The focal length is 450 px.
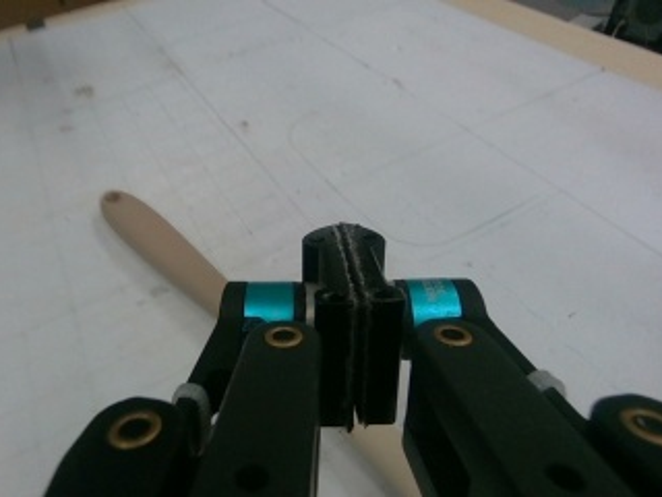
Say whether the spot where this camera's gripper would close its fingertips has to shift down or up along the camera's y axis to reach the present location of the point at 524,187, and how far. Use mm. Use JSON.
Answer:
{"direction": "up", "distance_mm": 40}

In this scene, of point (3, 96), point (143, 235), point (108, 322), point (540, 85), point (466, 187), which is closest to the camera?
point (108, 322)

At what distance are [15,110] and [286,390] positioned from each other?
400mm

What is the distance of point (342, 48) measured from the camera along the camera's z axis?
38.3 centimetres

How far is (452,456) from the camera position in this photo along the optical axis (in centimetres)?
6.4

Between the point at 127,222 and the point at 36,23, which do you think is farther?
the point at 36,23

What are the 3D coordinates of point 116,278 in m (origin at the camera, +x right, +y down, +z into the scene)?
(-0.109, 0.015, 0.219)

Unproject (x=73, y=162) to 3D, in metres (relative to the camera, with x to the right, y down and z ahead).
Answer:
(-0.174, -0.058, 0.289)

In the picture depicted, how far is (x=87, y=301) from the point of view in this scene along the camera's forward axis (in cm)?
21.0

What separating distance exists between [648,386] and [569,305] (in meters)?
0.04

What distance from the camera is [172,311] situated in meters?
0.20

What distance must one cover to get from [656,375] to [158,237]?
0.741 feet

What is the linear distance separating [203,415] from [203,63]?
1.235 feet

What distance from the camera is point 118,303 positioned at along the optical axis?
20.9cm

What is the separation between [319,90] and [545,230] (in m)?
0.19

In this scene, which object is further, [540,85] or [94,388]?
[540,85]

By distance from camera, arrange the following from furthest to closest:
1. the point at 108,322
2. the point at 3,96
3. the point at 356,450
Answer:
the point at 3,96 → the point at 108,322 → the point at 356,450

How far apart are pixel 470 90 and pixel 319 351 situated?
0.31 m

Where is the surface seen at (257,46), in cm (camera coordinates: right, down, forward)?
(-6.6, -18.0, 39.6)

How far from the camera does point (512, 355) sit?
0.07m

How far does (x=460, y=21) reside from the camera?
1.343 ft

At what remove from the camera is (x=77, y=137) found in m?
0.31

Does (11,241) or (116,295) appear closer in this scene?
(116,295)

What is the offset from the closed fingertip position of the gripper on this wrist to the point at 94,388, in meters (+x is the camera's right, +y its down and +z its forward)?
(-0.098, 0.052, 0.067)

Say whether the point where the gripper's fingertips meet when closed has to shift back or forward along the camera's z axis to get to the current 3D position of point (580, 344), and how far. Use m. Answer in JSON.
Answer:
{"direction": "forward", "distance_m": 0.076}

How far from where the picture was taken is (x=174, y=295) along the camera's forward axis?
8.32 inches

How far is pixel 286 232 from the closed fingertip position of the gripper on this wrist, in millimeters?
127
